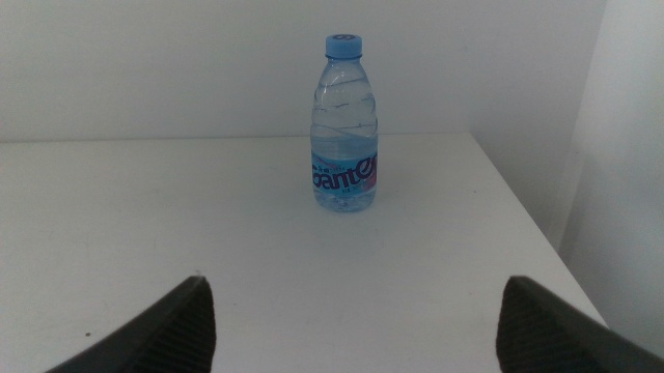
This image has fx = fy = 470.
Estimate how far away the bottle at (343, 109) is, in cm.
43.8
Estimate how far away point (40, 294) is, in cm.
36.3
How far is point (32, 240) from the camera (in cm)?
42.3
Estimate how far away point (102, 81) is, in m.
0.595
